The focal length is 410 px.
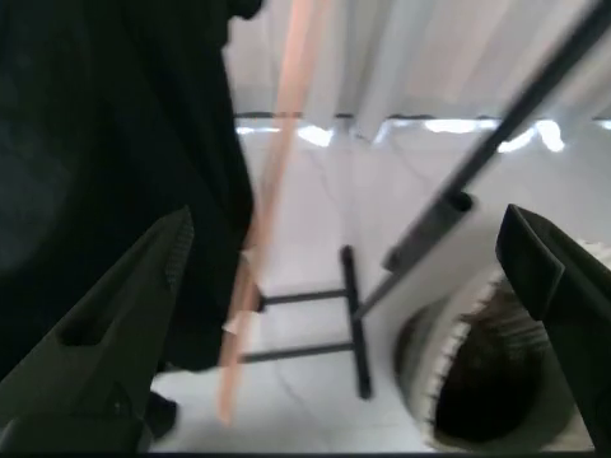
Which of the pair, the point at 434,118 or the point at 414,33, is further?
the point at 434,118

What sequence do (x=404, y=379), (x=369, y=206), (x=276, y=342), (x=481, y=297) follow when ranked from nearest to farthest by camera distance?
(x=481, y=297)
(x=404, y=379)
(x=276, y=342)
(x=369, y=206)

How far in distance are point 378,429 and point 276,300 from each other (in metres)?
0.406

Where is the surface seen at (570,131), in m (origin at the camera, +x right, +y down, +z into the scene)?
(0.853, -0.313, 1.293)

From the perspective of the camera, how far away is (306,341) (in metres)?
1.065

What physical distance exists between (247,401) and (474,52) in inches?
41.49

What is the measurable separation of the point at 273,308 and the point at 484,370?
22.28 inches

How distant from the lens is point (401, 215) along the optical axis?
1221 millimetres

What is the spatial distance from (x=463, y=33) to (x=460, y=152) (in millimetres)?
406

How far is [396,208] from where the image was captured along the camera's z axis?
122.7cm

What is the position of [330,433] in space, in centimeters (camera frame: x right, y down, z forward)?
(6.0, 49.6, 99.3)

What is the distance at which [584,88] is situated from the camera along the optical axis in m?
1.169

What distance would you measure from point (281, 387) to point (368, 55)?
33.86 inches

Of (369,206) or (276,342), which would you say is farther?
(369,206)

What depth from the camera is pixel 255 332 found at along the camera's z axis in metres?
1.072

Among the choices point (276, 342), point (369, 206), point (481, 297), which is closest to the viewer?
point (481, 297)

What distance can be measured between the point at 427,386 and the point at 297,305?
0.503m

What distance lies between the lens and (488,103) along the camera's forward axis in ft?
4.150

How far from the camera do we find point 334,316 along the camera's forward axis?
1092 millimetres

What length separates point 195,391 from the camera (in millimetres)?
1007

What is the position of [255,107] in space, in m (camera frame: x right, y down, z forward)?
(-0.154, -0.371, 1.263)

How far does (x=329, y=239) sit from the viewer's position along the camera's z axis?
1173 mm

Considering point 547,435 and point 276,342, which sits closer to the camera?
point 547,435
